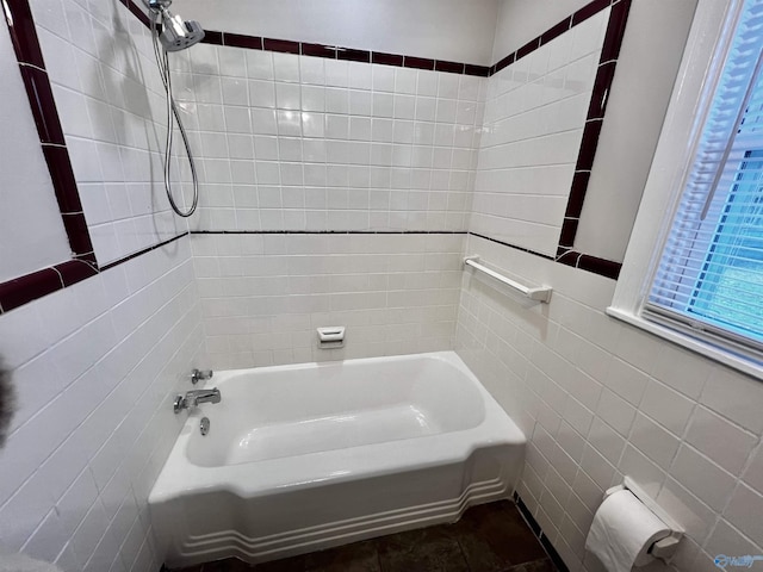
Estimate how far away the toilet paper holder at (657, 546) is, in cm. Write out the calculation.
Edges: (610, 487), (672, 557)
Real span ~ 22.7 cm
Apparent span = sqrt((672 - 610)**2 + (557 - 487)**2) = 94 px
Focal length ~ 300 px
Distance from the camera = focal length * real span / apparent span = 300 * 22.7 / 94 = 72.4 cm
